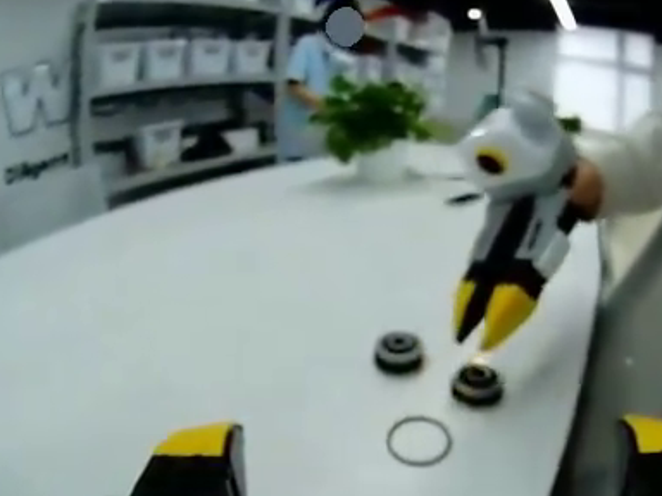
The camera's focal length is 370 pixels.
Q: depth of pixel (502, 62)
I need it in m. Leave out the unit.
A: 2.00
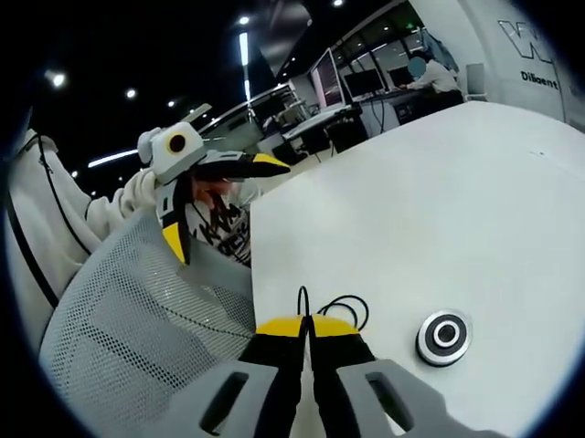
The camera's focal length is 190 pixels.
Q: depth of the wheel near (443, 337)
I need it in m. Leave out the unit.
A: 0.08
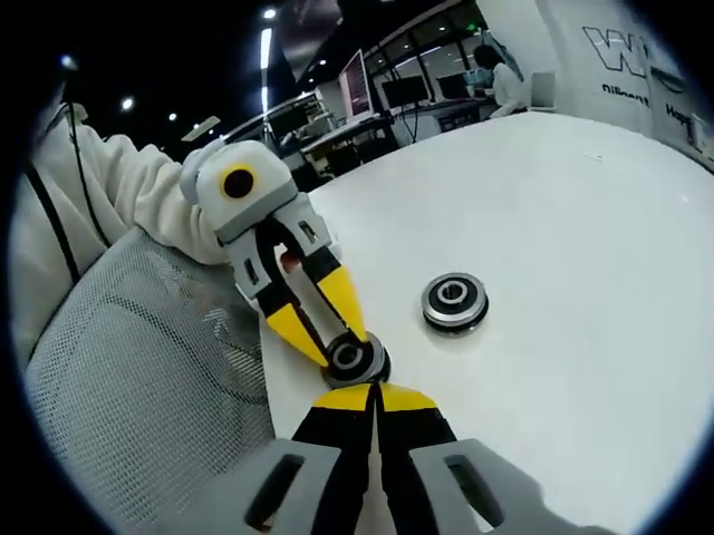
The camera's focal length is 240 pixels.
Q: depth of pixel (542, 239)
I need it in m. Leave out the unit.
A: 0.16
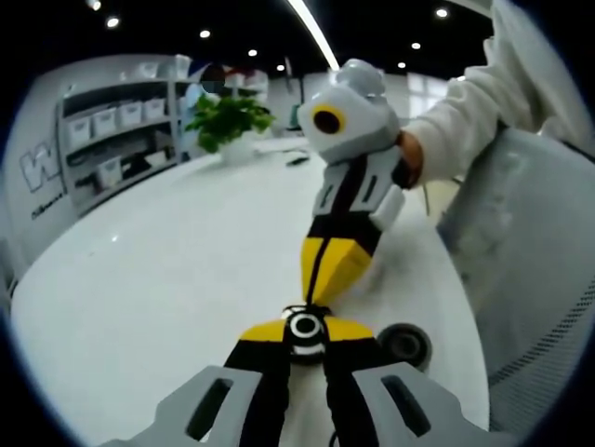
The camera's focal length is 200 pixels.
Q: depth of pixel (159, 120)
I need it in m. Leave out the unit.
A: 1.50
